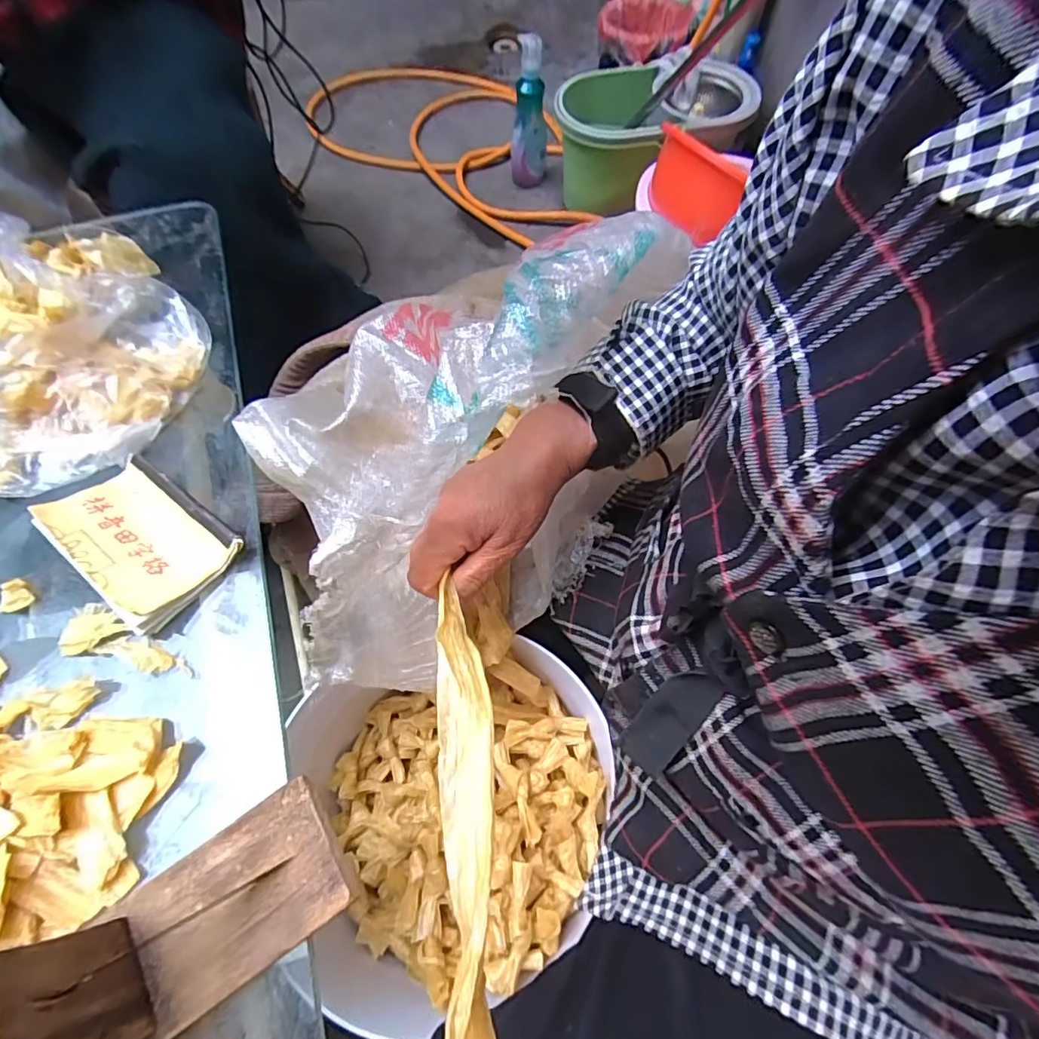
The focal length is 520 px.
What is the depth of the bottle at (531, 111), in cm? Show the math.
Endpoints: (535, 33), (526, 188)
Real size ≈ 37.4 cm
Size in pixels = √((535 − 526)² + (188 − 33)²) = 155 px
Distance = focal length × real size / size in pixels = 520 × 37.4 / 155 = 125.5 cm
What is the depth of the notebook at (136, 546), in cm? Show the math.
Endpoints: (38, 504), (156, 632)
Real size ≈ 13.6 cm
Size in pixels = √((156 − 38)² + (632 − 504)²) = 174 px
Distance = focal length × real size / size in pixels = 520 × 13.6 / 174 = 40.6 cm
